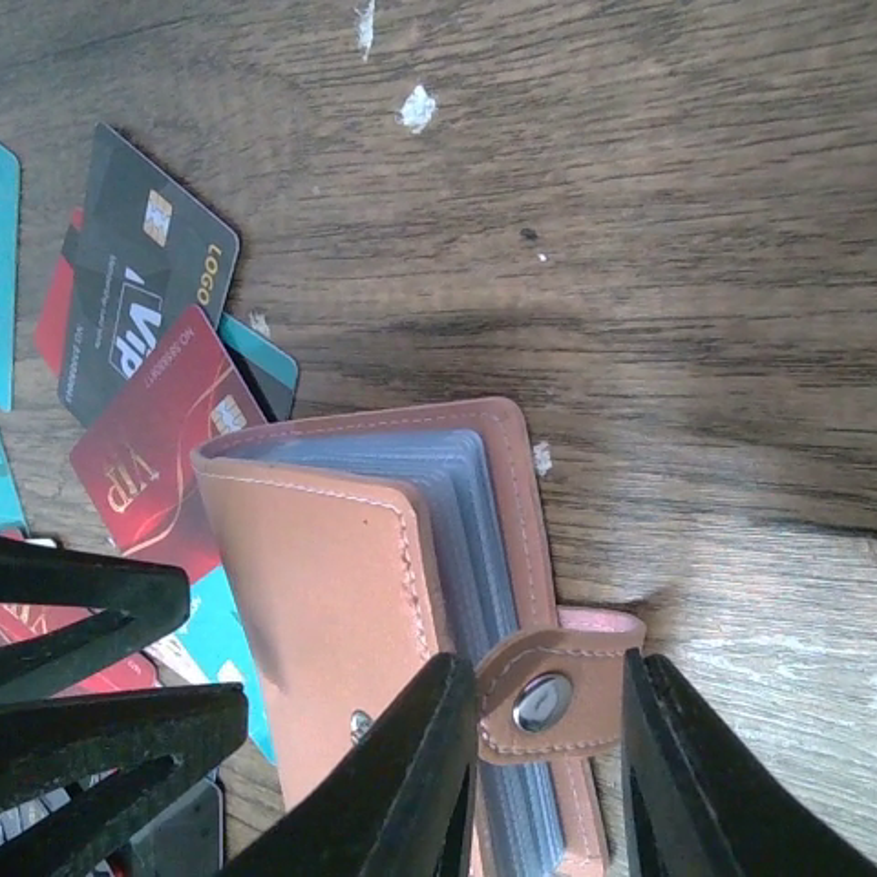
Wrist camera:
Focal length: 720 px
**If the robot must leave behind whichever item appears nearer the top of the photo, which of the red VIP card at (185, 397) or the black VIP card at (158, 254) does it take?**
the red VIP card

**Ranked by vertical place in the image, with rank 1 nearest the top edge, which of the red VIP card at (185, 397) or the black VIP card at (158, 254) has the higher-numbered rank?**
the red VIP card

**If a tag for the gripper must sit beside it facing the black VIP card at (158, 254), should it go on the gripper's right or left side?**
left

